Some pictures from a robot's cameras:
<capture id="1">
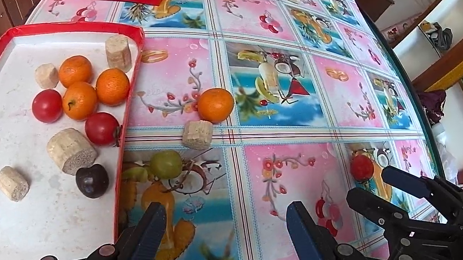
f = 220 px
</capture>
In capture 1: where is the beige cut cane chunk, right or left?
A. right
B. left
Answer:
B. left
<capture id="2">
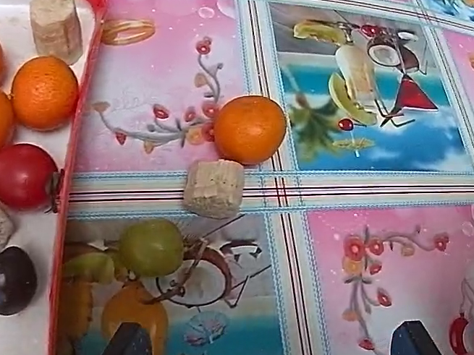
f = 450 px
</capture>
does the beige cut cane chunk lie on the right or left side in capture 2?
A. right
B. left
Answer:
B. left
